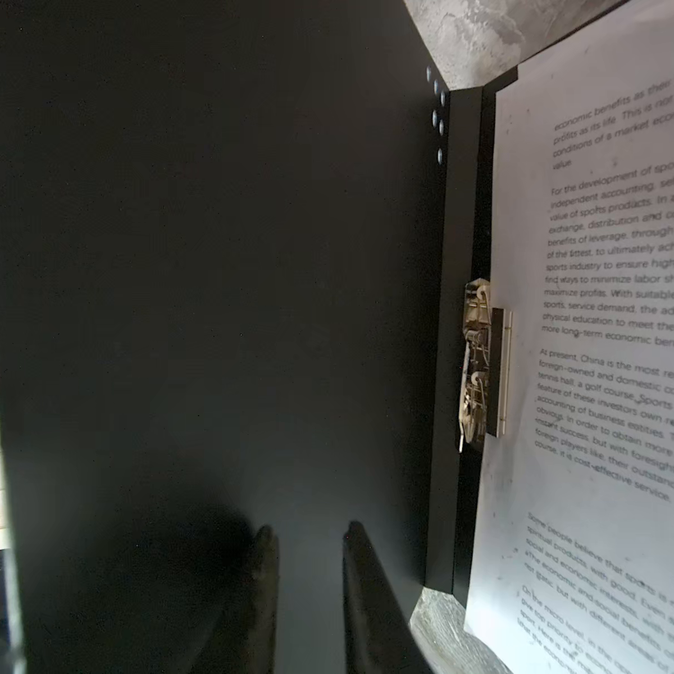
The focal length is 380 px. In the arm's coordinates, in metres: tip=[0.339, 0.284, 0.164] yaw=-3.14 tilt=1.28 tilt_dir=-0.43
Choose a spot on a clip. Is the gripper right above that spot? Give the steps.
Clip: at (482, 361)
Where the gripper would land: (671, 466)
Error right in the picture ~ -0.088 m
Error up in the picture ~ 0.026 m
Picture right, in the arm's axes = (cos(yaw), sin(yaw)) = (cos(-3.14), sin(-3.14)) = (-1.000, -0.002)
Picture up, in the arm's axes = (-sin(yaw), cos(yaw)) = (0.002, -1.000)
Move = error right * picture right + error up * picture up = -0.088 * (-1.000, -0.002) + 0.026 * (0.002, -1.000) = (0.088, -0.026) m
Goal = tip + move = (0.339, 0.284) + (0.088, -0.026) = (0.427, 0.258) m
Length of the move = sqrt(0.088**2 + (-0.026)**2) = 0.092 m
Lined up (within 0.02 m)? 0.092 >= 0.02, so no
